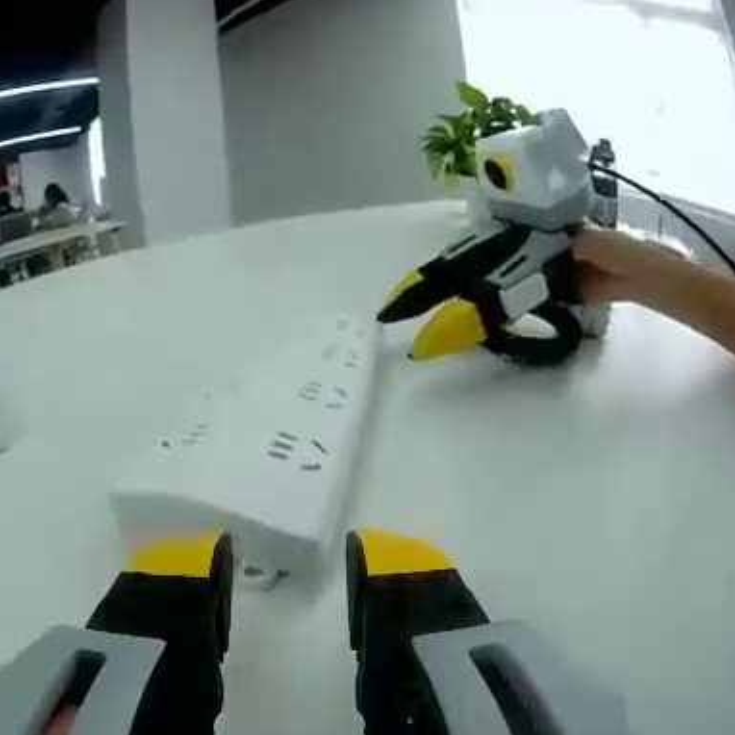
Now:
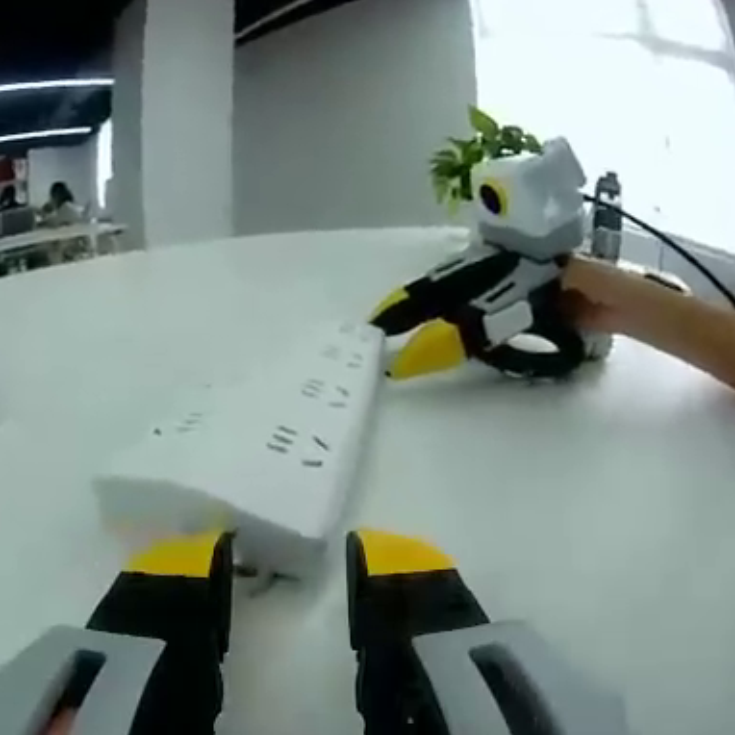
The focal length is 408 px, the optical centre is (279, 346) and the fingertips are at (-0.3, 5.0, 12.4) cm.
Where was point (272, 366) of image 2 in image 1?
[271, 370]
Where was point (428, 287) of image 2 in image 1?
[441, 267]
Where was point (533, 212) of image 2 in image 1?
[539, 184]
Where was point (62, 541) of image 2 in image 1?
[78, 559]
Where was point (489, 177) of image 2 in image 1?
[492, 152]
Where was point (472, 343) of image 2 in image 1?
[490, 320]
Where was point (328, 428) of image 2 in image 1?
[326, 430]
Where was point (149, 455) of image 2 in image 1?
[157, 467]
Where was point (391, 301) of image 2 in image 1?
[407, 283]
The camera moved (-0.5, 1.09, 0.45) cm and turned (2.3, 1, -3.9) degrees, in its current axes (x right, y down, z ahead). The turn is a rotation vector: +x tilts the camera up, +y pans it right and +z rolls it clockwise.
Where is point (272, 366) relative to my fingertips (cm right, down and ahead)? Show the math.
Match in image 1: (271, 370)
Lens distortion: small
With the camera's turn undone = (271, 370) rotated by (-2.3, -1, 3.9) degrees = (262, 386)
Shift in y = 386 − 366 = 20 px
Pixels from centre = 386 − 346 = 40 px
Depth = (focal length × move down − pixels from centre × move ahead) / shift = (408 × 1.09 − 40 × 0.45) / 20 = (444.72 − 18) / 20 = 426.72 / 20 = 21.3 cm
Right of the camera = (x − centre x) × depth / focal length = (272 − 279) × 21.3 / 408 = -0.4 cm
Down from the camera = (y − centre y) × depth / focal length = (366 − 346) × 21.3 / 408 = 1.0 cm
Offset = (right, down, depth) − fingertips = (-0.4, 1.0, 21.3) − (-0.3, 5.0, 12.4) = (-0.1, -4.0, 8.9) cm
Between the fingers? no
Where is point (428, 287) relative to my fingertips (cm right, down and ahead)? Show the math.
Match in image 1: (441, 267)
Lens distortion: small
With the camera's turn undone = (441, 267) rotated by (-2.3, -1, 3.9) degrees = (436, 295)
Shift in x = 436 − 428 = 8 px, too small to triangulate
Depth ≈ 29.3 cm
Right of the camera ≈ 11.3 cm
Down from the camera ≈ -4.5 cm
Offset = (right, down, depth) − fingertips = (11.3, -4.5, 29.3) − (-0.3, 5.0, 12.4) = (11.6, -9.5, 16.9) cm
Between the fingers? no
